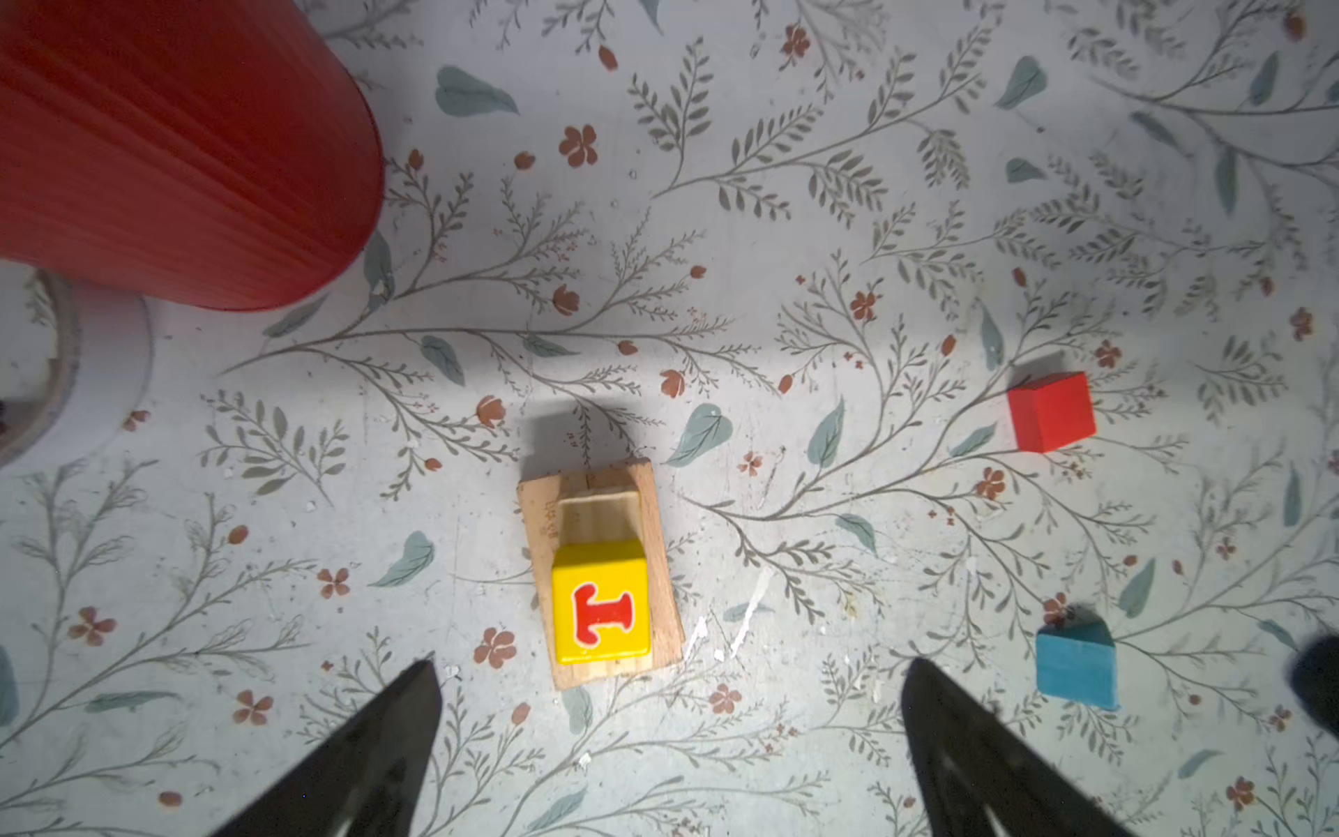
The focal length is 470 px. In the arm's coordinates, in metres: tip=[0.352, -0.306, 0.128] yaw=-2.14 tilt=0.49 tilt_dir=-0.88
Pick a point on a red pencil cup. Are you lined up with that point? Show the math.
Red pencil cup: at (192, 146)
Spot straight below the gripper: (639, 595)
Error right in the picture ≈ -0.107 m
Error up in the picture ≈ 0.110 m
Picture right, in the arm's axes = (cos(yaw), sin(yaw)) = (cos(-2.14), sin(-2.14)) = (-0.539, -0.842)
Picture up, in the arm's axes = (-sin(yaw), cos(yaw)) = (0.842, -0.539)
Move = error right × picture right + error up × picture up = -0.107 × (-0.539, -0.842) + 0.110 × (0.842, -0.539) = (0.150, 0.031) m
Target = tip + move = (0.352, -0.306) + (0.150, 0.031) = (0.502, -0.275) m
Distance to move = √(0.150² + 0.031²) = 0.153 m
Lined up (within 0.02 m)? 0.153 ≥ 0.02, so no
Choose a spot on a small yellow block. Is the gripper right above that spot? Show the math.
Small yellow block: at (602, 602)
Spot straight below the gripper: (639, 595)
Error right in the picture ≈ -0.011 m
Error up in the picture ≈ -0.001 m
Picture right, in the arm's axes = (cos(yaw), sin(yaw)) = (cos(-2.14), sin(-2.14)) = (-0.539, -0.842)
Picture up, in the arm's axes = (-sin(yaw), cos(yaw)) = (0.842, -0.539)
Move = error right × picture right + error up × picture up = -0.011 × (-0.539, -0.842) + (-0.001) × (0.842, -0.539) = (0.005, 0.010) m
Target = tip + move = (0.352, -0.306) + (0.005, 0.010) = (0.357, -0.296) m
Distance to move = √(0.005² + 0.010²) = 0.011 m
Lined up (within 0.02 m)? 0.011 < 0.02, so yes
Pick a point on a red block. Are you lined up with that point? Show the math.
Red block: at (1053, 402)
Spot straight below the gripper: (639, 595)
Error right in the picture ≈ 0.202 m
Error up in the picture ≈ 0.058 m
Picture right, in the arm's axes = (cos(yaw), sin(yaw)) = (cos(-2.14), sin(-2.14)) = (-0.539, -0.842)
Picture up, in the arm's axes = (-sin(yaw), cos(yaw)) = (0.842, -0.539)
Move = error right × picture right + error up × picture up = 0.202 × (-0.539, -0.842) + 0.058 × (0.842, -0.539) = (-0.060, -0.201) m
Target = tip + move = (0.352, -0.306) + (-0.060, -0.201) = (0.292, -0.507) m
Distance to move = √((-0.060)² + (-0.201)²) = 0.210 m
Lined up (within 0.02 m)? 0.210 ≥ 0.02, so no
